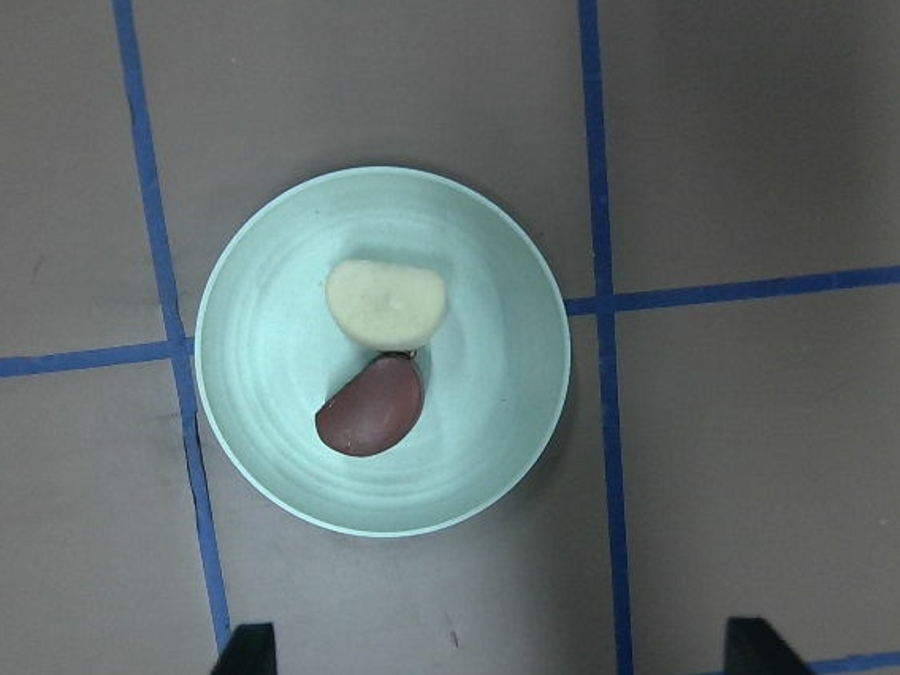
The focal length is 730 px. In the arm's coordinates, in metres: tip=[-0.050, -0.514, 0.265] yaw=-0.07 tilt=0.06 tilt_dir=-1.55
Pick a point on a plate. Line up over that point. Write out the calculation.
Plate: at (273, 355)
Spot straight below the gripper: (457, 400)
Error right in the picture ≈ -0.104 m
Error up in the picture ≈ 0.028 m
Picture right, in the arm's axes = (cos(yaw), sin(yaw)) = (cos(-0.07), sin(-0.07)) = (0.998, -0.070)
Picture up, in the arm's axes = (-sin(yaw), cos(yaw)) = (0.070, 0.998)
Move = error right × picture right + error up × picture up = -0.104 × (0.998, -0.070) + 0.028 × (0.070, 0.998) = (-0.102, 0.035) m
Goal = tip + move = (-0.050, -0.514) + (-0.102, 0.035) = (-0.152, -0.479) m
Length of the move = √((-0.102)² + 0.035²) = 0.108 m
Lined up already (within 0.02 m)? 0.108 ≥ 0.02, so no
